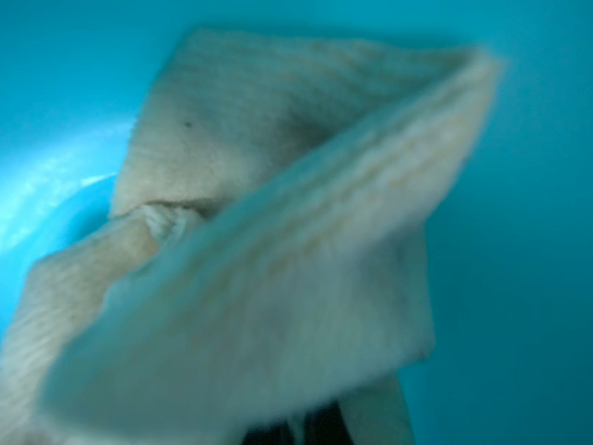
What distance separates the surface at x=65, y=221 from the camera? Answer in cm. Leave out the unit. 9
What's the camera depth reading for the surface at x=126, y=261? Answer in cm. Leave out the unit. 9
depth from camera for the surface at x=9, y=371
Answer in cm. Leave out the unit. 8
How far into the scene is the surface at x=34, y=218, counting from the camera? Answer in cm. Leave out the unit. 9
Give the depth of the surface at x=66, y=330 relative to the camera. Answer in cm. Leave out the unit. 9
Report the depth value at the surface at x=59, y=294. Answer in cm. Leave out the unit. 9
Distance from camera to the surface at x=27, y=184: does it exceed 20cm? No.
